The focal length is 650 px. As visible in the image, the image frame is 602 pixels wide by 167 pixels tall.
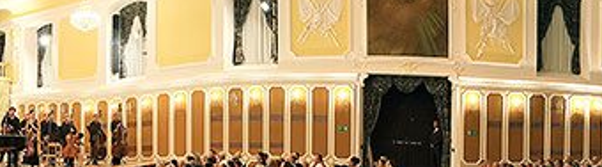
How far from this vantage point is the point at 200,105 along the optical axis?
1628cm

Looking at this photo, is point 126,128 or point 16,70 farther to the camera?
point 16,70

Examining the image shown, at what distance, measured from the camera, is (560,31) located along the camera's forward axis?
621 inches

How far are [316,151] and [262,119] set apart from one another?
1.44 metres

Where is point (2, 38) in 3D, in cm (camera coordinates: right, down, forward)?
(-1020, -152, 2423)

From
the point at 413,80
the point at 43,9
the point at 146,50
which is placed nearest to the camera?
the point at 413,80

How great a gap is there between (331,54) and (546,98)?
5.41 m

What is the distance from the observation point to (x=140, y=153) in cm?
1748

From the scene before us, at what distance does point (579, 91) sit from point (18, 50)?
1743 centimetres

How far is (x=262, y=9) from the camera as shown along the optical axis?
621 inches

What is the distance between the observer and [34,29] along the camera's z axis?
72.1ft

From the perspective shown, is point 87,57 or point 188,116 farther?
point 87,57

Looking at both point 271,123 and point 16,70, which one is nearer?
point 271,123

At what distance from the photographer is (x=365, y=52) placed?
581 inches

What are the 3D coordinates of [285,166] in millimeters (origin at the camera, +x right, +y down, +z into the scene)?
(-209, 1283, 10161)

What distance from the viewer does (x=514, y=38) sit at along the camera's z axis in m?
15.0

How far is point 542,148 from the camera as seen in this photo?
15.4 m

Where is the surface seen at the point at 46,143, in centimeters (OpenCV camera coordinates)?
(-557, 135, 1528)

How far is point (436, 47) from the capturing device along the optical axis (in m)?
14.8

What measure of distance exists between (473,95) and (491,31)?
1.55 meters

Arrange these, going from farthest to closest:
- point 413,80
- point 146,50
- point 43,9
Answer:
point 43,9 → point 146,50 → point 413,80

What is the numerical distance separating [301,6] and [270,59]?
4.99 feet

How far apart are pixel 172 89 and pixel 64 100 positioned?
16.9 feet
